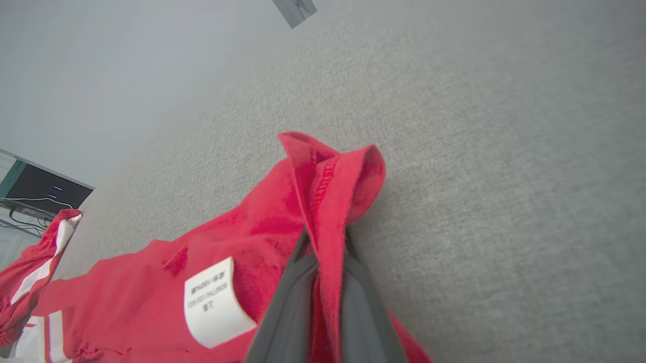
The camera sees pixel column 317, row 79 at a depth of 20.2 centimetres.
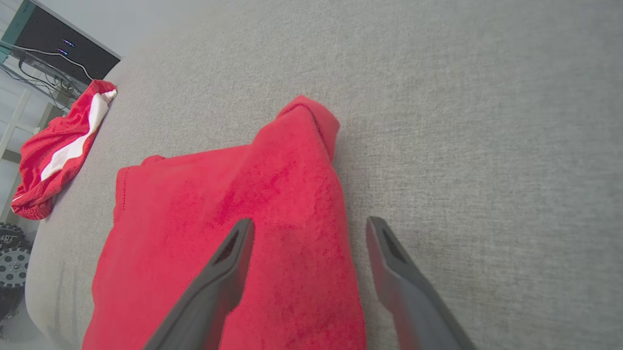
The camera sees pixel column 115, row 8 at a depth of 73.8 centimetres.
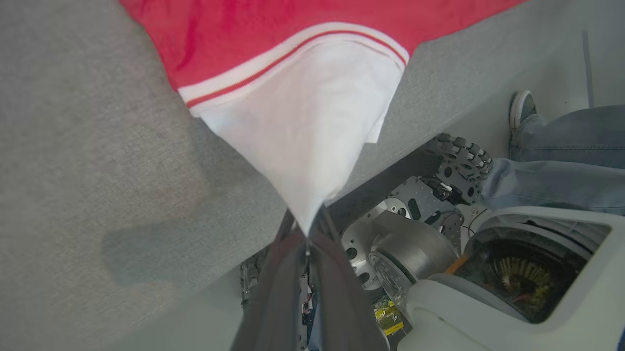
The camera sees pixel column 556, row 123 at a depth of 67.3 centimetres.
